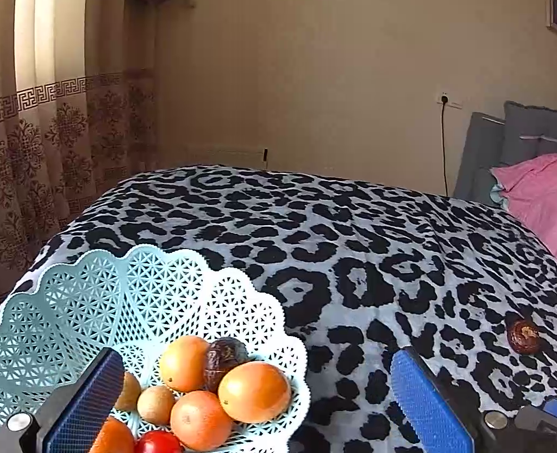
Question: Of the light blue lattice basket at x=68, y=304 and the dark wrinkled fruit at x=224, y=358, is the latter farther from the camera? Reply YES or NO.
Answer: NO

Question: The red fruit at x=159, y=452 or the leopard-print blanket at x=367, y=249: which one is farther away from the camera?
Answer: the leopard-print blanket

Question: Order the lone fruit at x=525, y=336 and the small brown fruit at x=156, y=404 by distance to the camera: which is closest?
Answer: the small brown fruit

